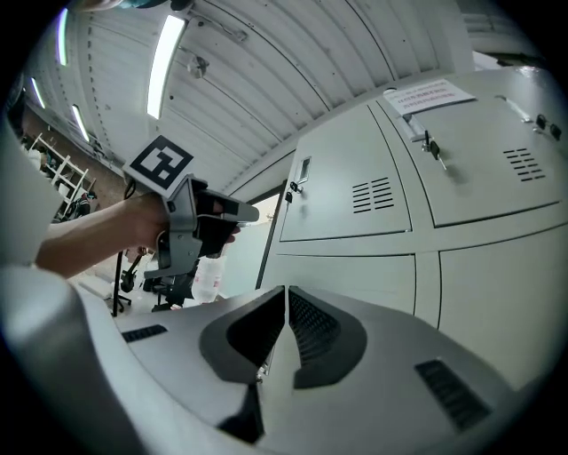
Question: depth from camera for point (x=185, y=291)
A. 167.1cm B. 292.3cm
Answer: A

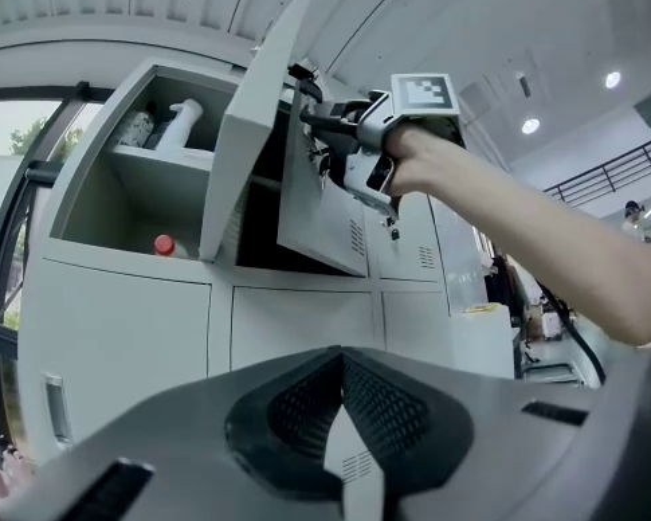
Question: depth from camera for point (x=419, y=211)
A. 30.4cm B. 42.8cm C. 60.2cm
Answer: C

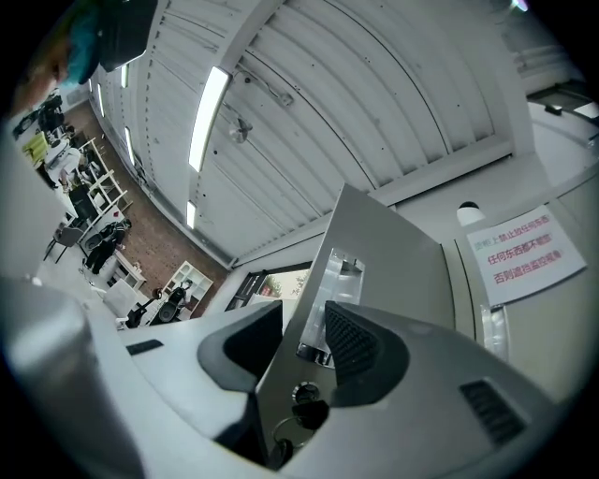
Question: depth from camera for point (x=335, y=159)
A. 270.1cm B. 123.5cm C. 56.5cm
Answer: B

